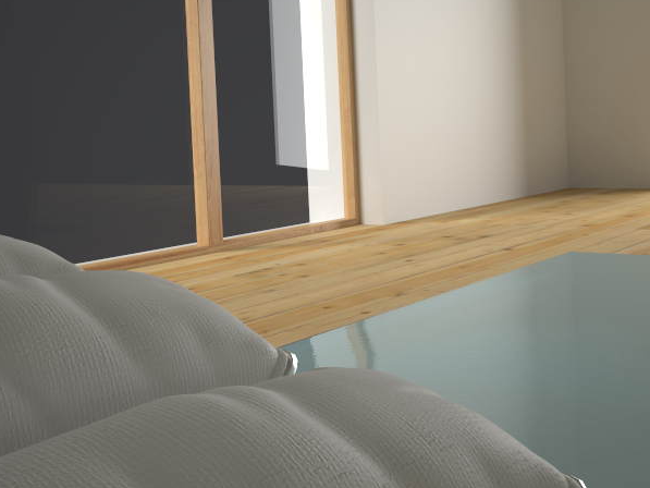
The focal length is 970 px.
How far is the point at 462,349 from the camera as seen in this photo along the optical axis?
2051 mm

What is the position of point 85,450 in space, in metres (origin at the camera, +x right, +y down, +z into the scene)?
(-0.07, 0.06, 0.29)

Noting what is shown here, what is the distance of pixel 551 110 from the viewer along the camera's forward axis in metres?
5.88

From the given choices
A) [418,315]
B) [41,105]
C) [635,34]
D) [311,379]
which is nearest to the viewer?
[311,379]

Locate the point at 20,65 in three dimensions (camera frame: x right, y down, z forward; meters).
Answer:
(-0.97, -0.57, 3.02)

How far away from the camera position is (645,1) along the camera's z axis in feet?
18.6

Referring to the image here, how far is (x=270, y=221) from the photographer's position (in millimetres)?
4043

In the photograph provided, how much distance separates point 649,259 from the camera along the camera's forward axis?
123 inches

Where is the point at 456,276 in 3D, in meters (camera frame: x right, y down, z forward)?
(0.40, 0.10, 2.97)

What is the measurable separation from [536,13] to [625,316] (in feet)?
12.3

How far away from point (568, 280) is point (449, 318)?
23.9 inches

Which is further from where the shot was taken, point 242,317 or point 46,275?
point 242,317

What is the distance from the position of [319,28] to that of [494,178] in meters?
1.55

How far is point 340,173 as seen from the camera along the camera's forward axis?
4.42 meters

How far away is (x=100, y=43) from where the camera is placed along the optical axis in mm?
3275

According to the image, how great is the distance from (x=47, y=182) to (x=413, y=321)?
143 cm

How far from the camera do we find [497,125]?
5317mm

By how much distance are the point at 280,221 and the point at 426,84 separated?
1.15m

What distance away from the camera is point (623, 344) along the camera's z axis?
2.03m

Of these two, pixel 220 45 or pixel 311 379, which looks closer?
pixel 311 379

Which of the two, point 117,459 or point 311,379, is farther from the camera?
point 311,379

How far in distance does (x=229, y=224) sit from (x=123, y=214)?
55cm

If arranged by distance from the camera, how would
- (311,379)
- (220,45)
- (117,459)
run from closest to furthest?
(117,459), (311,379), (220,45)
